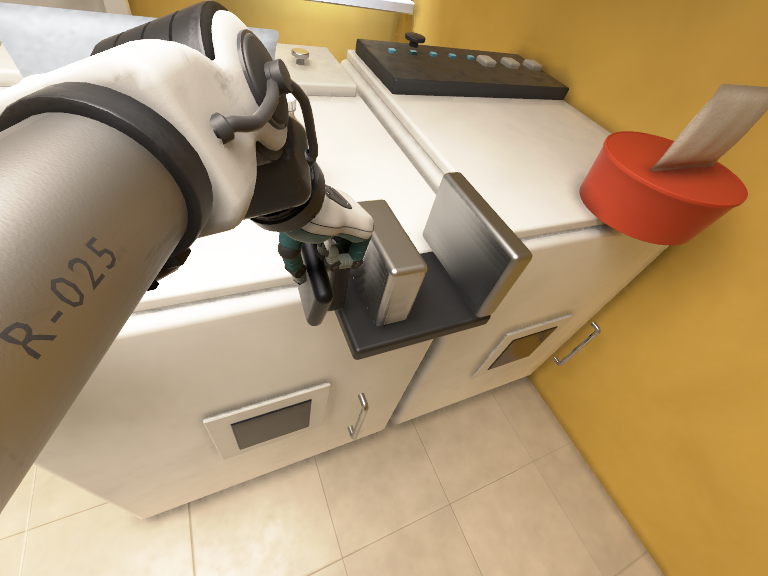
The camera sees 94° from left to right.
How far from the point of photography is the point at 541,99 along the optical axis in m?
1.36

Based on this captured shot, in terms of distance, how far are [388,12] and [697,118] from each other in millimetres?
2255

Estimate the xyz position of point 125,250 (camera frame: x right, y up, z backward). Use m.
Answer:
(-0.069, 0.010, -0.095)

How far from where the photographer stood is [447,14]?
1.92 m

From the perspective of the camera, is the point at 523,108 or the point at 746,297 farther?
the point at 523,108

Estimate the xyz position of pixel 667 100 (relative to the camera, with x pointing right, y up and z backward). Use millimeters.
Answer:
(879, 582, -1102)

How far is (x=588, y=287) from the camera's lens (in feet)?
3.84

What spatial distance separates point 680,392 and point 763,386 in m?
0.23

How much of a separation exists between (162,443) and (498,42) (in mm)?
2005

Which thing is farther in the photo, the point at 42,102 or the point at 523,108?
the point at 523,108

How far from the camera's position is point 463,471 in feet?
4.92

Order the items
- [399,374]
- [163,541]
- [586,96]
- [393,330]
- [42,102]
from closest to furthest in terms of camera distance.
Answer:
[42,102]
[393,330]
[399,374]
[163,541]
[586,96]

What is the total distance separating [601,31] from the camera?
1.24m

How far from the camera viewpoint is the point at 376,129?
3.230 feet

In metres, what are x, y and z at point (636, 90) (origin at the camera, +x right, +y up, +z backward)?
(0.834, 0.652, -1.174)

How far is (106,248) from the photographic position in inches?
3.51

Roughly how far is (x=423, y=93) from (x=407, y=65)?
0.12 metres

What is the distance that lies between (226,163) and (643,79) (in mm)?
1493

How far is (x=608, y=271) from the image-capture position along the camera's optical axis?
1.13 metres

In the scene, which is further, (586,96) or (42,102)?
(586,96)

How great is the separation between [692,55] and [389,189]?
1013 mm

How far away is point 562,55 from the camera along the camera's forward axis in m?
1.38

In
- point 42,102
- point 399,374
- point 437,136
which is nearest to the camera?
point 42,102
